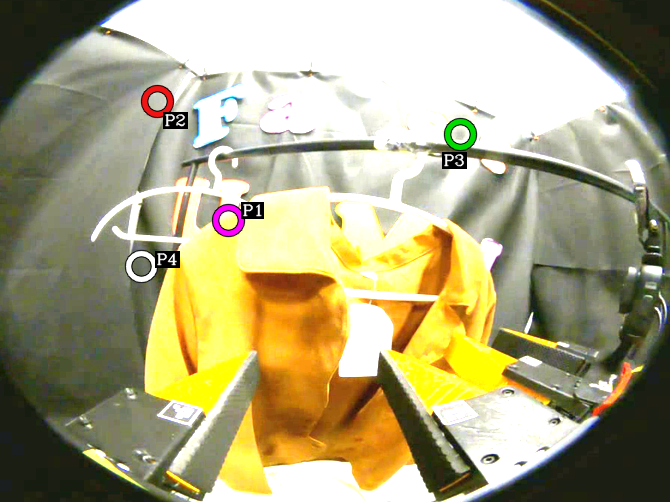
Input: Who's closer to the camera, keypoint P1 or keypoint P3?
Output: keypoint P1
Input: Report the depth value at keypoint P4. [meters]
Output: 0.704
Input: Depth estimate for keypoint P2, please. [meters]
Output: 0.641
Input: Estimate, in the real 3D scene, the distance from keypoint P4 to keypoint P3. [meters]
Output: 1.353
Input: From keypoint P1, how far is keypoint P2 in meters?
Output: 1.144
